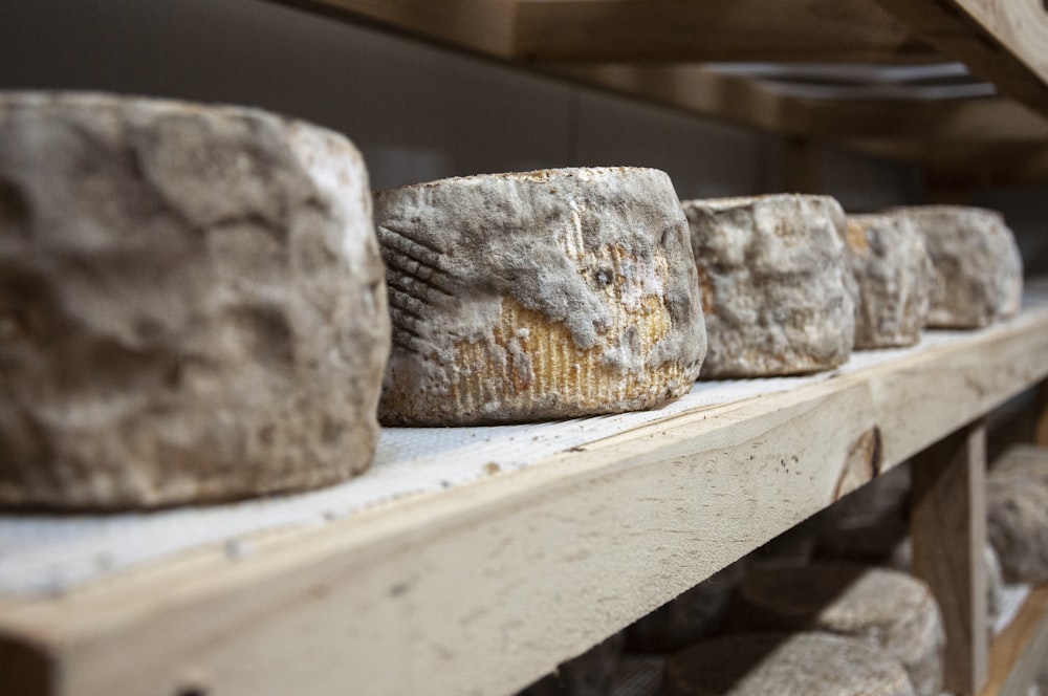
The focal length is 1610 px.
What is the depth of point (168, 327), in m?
0.660
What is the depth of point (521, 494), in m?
0.703
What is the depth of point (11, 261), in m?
0.646
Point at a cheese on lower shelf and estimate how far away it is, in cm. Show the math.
Pixel: (539, 297)
Opposite edges: (391, 309), (696, 284)
Span in pixels = sqrt((696 - 391)^2 + (309 - 284)^2) = 306 px
Physical span ≈ 16.5 cm
Depth = focal length * physical span / span in pixels = 1610 * 16.5 / 306 = 86.8 cm
